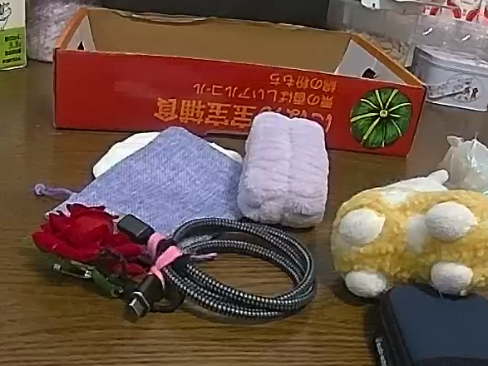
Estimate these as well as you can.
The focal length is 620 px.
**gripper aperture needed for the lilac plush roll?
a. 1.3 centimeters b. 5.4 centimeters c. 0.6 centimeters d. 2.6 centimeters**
b

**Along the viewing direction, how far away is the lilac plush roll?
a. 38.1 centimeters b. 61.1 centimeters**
a

